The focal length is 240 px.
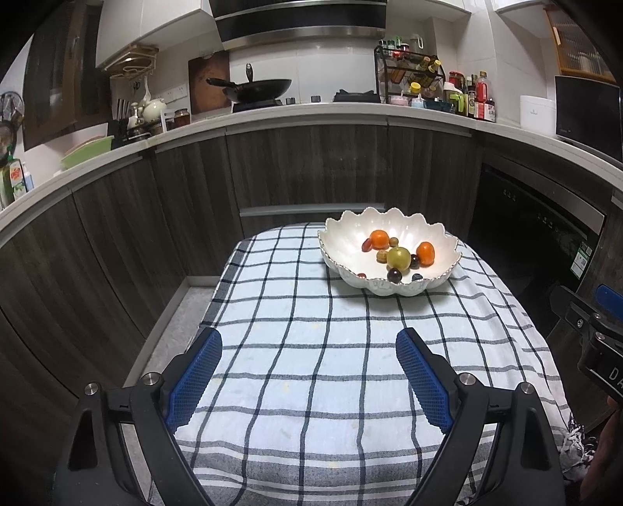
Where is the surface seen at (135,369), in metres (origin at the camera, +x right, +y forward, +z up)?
(-0.675, 0.685, -0.409)

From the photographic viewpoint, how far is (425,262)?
43.8 cm

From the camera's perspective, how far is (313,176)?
2.769ft

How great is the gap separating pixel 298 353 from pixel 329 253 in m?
0.211

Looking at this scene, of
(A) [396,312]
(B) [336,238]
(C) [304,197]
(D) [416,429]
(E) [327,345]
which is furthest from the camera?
(C) [304,197]

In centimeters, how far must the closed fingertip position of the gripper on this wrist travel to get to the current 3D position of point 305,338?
22.2

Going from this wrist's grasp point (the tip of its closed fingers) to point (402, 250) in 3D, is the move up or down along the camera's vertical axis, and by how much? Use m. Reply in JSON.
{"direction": "up", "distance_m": 0.062}

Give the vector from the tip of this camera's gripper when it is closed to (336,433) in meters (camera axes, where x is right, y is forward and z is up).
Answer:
(0.031, 0.085, -0.152)

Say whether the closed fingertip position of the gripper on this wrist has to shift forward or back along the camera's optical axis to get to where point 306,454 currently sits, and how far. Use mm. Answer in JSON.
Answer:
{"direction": "forward", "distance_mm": 66}

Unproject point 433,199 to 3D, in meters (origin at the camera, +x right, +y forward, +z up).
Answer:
(0.505, 0.850, 0.266)

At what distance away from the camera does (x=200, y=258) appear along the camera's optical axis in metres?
1.087

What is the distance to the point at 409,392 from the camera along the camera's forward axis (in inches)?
9.75

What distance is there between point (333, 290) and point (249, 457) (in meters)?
0.305

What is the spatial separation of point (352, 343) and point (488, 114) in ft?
3.423

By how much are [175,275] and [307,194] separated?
2.471 ft

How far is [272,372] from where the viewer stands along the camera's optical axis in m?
0.292

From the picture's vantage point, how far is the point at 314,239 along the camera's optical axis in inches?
22.80

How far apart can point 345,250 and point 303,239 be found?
119 mm

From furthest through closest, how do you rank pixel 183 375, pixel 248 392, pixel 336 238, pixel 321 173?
pixel 321 173
pixel 336 238
pixel 248 392
pixel 183 375

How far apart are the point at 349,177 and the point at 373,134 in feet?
0.618

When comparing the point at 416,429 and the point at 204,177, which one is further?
the point at 204,177

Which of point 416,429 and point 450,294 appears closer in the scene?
point 416,429

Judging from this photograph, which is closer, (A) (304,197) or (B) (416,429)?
(B) (416,429)

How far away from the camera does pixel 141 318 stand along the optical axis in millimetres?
783

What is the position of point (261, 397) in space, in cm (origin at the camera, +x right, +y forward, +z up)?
(-5.8, 26.0, -16.4)

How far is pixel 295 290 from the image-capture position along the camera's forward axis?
0.430 meters

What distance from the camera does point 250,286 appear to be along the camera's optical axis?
44.3 cm
